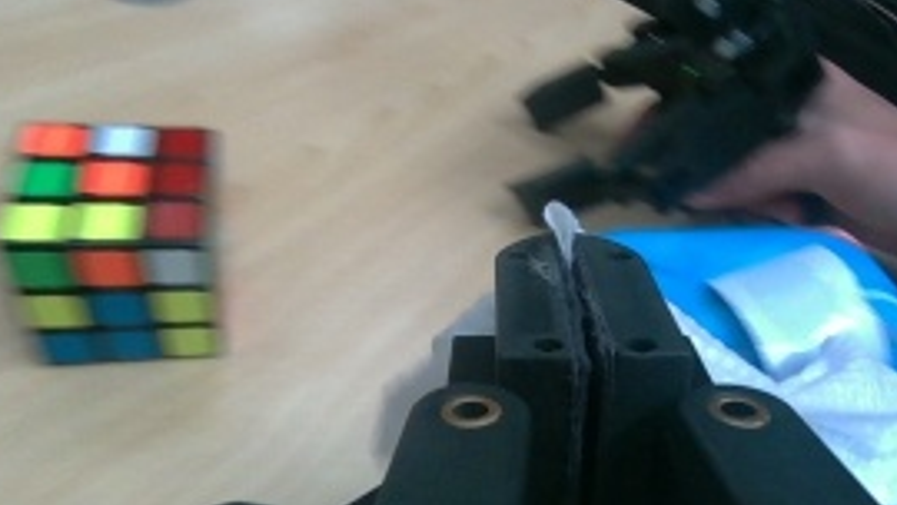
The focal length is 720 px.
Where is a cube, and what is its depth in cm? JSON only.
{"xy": [104, 214], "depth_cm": 20.8}
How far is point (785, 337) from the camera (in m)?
0.204
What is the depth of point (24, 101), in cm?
31.5
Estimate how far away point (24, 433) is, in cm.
21.7
